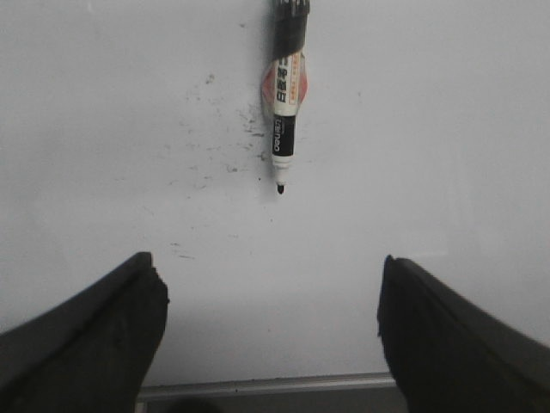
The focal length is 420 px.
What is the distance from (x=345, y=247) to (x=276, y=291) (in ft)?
0.229

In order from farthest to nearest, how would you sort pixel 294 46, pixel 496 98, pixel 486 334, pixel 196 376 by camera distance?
pixel 196 376, pixel 496 98, pixel 294 46, pixel 486 334

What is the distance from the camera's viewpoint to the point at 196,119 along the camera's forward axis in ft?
0.969

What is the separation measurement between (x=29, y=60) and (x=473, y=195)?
32.6 cm

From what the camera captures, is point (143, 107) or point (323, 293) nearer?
point (143, 107)

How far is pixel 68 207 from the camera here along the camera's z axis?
323 mm

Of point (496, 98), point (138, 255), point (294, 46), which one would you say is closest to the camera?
point (138, 255)

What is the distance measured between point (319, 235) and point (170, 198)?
0.389 feet

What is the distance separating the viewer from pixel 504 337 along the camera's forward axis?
7.3 centimetres

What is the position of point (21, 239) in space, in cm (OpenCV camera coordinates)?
(-19.9, 4.1, 33.4)

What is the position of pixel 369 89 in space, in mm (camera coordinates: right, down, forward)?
(64, -66, 286)

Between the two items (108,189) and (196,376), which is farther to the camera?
(196,376)

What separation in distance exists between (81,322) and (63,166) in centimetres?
26.5

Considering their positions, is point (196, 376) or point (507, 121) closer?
point (507, 121)

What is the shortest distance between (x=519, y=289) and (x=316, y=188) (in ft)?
0.640

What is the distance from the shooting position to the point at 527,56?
27.7 cm

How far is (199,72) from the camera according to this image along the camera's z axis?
0.928 ft

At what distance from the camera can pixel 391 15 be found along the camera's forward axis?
0.268 meters

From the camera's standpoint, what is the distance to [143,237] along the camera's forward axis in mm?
334

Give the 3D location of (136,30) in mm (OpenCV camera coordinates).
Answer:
(-89, -100, 272)

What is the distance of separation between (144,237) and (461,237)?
250 millimetres

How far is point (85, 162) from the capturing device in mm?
308

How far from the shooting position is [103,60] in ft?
0.917
